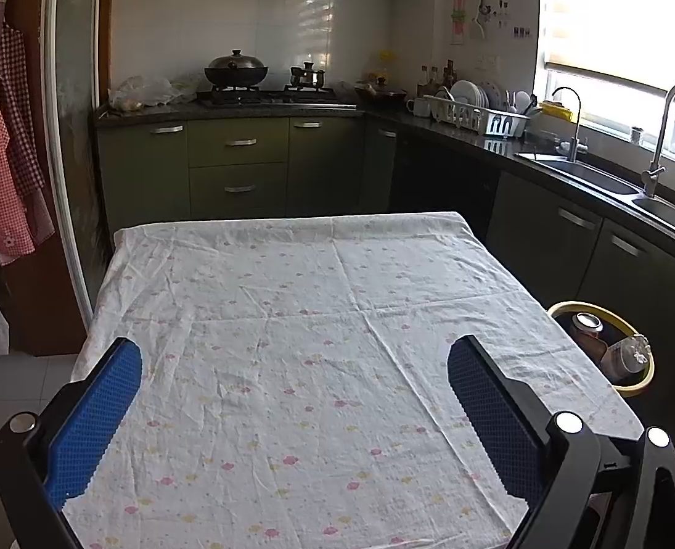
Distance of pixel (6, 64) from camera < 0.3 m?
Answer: no
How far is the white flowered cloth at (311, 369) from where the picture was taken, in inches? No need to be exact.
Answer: I'd say 15 in.
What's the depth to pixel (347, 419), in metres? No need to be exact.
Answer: About 0.32 m from the camera.
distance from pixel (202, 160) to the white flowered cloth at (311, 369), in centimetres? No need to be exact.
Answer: approx 141 cm
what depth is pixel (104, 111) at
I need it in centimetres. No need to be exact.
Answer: Approximately 134 cm.
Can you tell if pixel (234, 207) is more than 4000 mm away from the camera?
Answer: no
